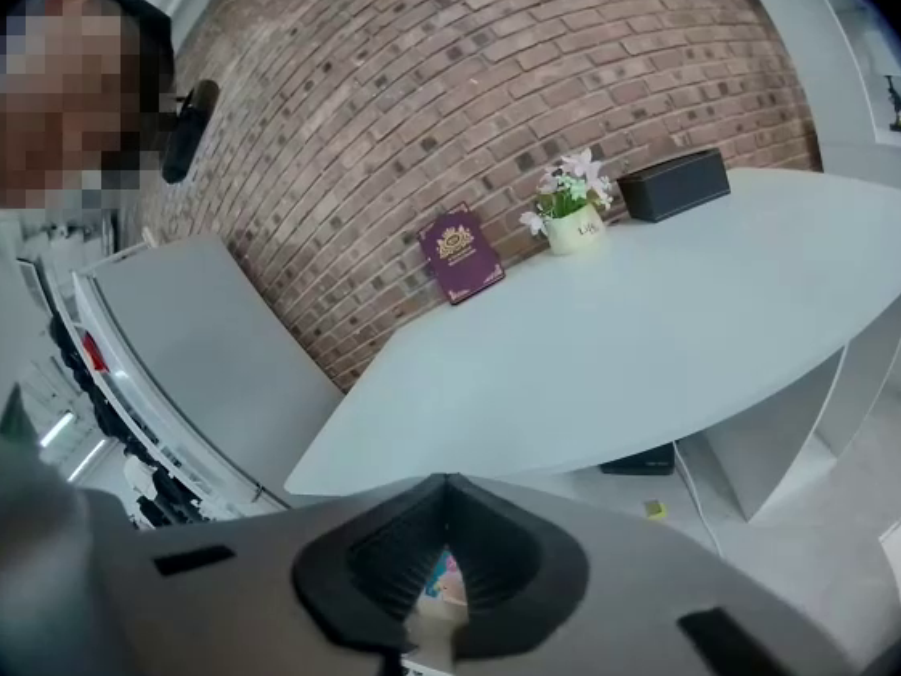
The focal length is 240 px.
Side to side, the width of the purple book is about 15.6 centimeters.
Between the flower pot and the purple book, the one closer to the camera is the flower pot.
